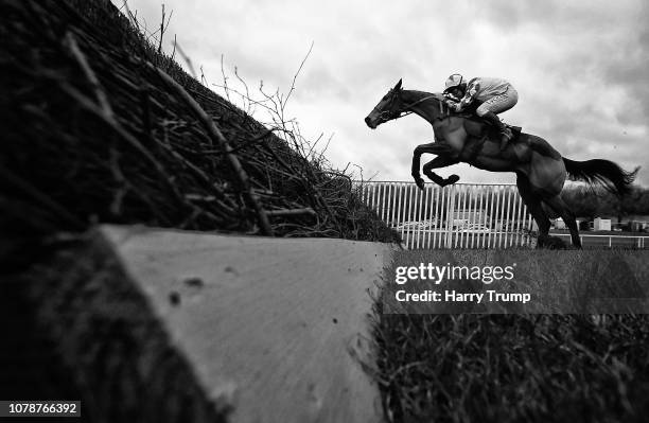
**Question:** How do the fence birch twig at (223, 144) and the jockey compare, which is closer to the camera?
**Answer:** fence birch twig

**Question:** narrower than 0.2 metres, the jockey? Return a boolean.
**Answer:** false

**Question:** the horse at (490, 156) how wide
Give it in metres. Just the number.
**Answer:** 0.54

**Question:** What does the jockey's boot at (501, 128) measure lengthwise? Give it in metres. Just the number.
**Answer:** 0.40

